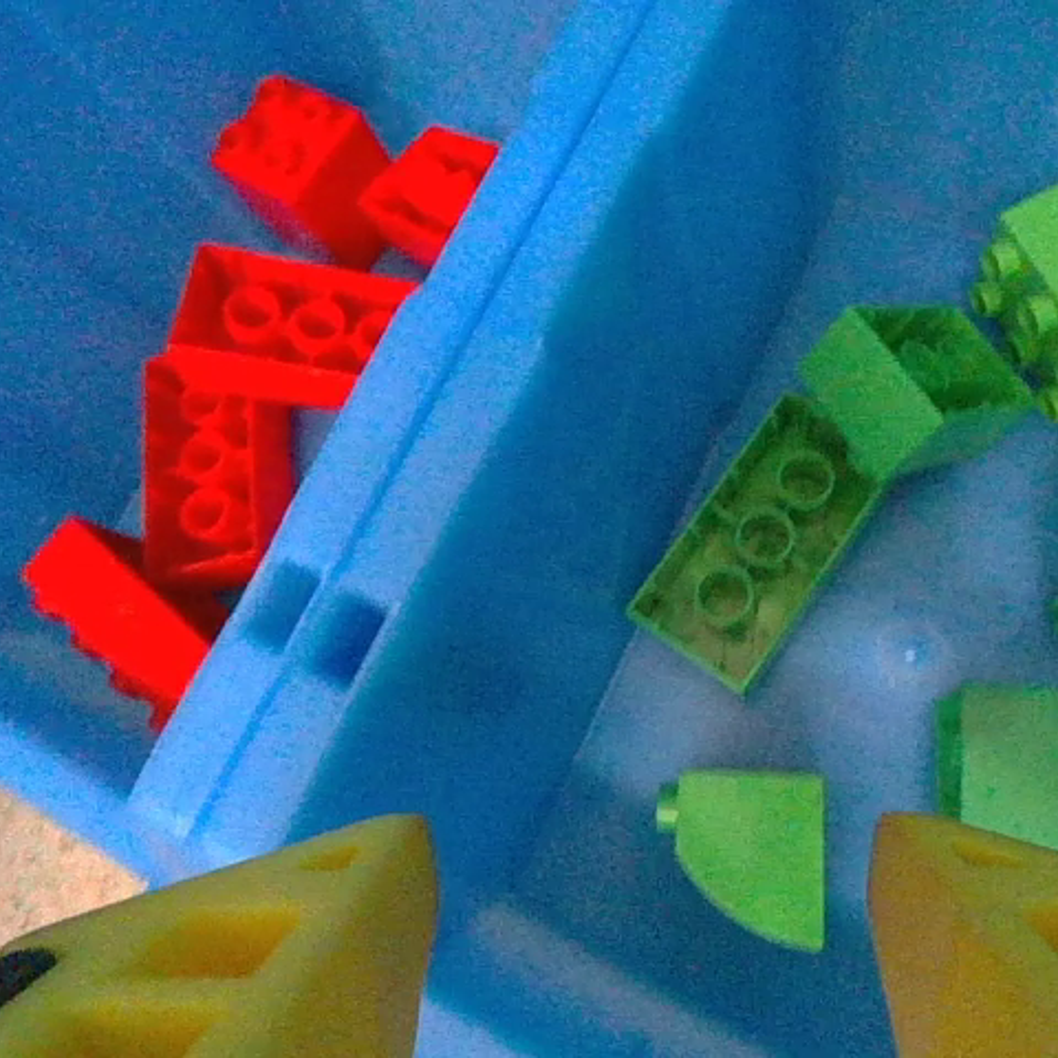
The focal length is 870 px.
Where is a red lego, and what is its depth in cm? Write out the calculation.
Position in the image: (298, 155)
Edge pixels: (282, 236), (341, 103)
Apparent span = √((341 − 282)² + (236 − 103)²) = 145 px
Physical span ≈ 3.9 cm
Depth = focal length × physical span ÷ apparent span = 870 × 3.9 ÷ 145 = 23.4 cm
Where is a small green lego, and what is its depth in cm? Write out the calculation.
Position in the image: (750, 827)
Edge pixels: (740, 772), (740, 924)
Apparent span = 924 − 772 = 152 px
Physical span ≈ 2.8 cm
Depth = focal length × physical span ÷ apparent span = 870 × 2.8 ÷ 152 = 16.0 cm
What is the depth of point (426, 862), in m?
0.09
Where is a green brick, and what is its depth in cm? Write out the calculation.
Position in the image: (739, 574)
Edge pixels: (707, 501), (821, 581)
Apparent span = √((821 − 707)² + (581 − 501)²) = 139 px
Physical span ≈ 3.1 cm
Depth = focal length × physical span ÷ apparent span = 870 × 3.1 ÷ 139 = 19.4 cm
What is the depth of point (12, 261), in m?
0.19
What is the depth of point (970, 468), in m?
0.21
